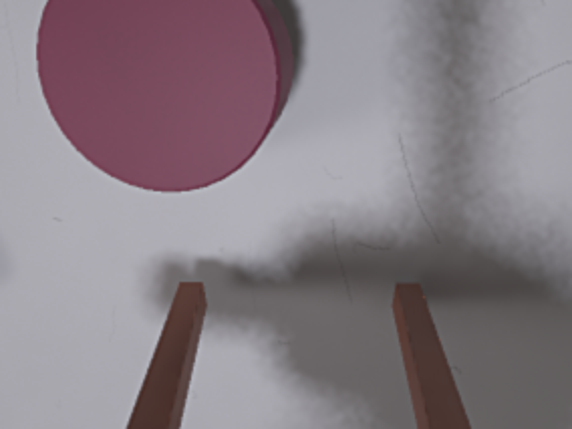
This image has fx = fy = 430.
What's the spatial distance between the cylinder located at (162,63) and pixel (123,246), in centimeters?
6.0 centimeters

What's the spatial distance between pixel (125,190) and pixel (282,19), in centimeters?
5.9 centimeters

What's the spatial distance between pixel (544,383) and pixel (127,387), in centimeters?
11.8 centimeters

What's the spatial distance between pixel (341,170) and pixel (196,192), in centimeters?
3.7 centimeters

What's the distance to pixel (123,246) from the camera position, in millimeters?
120 millimeters

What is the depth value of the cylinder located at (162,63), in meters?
0.076 meters

